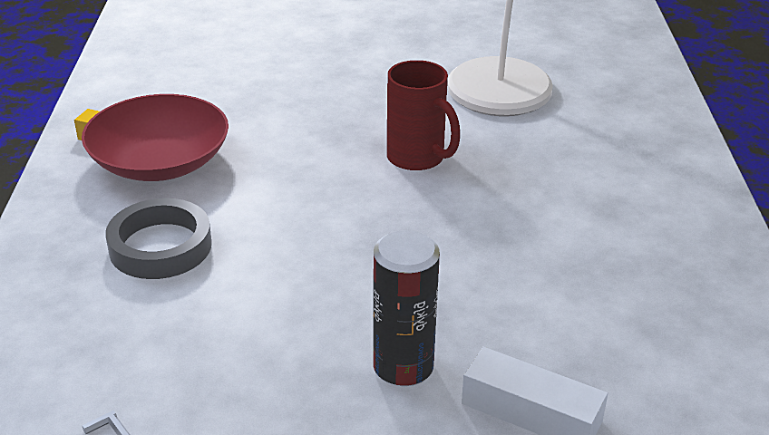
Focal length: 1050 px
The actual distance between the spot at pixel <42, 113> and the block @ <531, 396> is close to 193.8 centimeters.
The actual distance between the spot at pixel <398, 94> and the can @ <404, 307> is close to 34.4 centimeters.
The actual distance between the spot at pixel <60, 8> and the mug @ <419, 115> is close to 212.3 centimeters.
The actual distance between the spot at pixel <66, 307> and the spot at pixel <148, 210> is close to 14.0 centimeters.
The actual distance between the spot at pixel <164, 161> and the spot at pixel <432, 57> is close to 40.4 centimeters.
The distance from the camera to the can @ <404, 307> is 83.9 centimeters.
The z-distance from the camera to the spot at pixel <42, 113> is 249.4 centimeters.
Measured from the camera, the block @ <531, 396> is 84.3 centimeters away.
